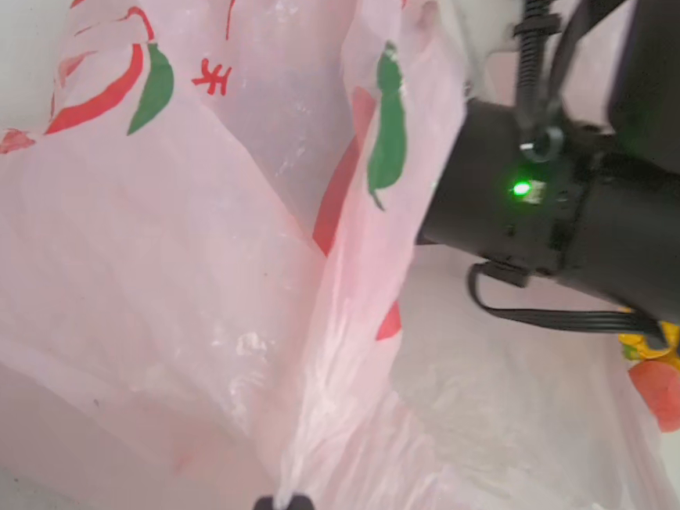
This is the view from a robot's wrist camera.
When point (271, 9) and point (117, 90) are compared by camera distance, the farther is point (271, 9).
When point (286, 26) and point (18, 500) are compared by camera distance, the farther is point (18, 500).
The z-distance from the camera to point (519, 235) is 19 cm.
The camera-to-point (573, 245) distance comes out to 19 cm.
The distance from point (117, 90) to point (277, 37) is 6 cm.
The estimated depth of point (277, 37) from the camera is 17 cm.
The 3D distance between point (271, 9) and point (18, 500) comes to 21 cm.
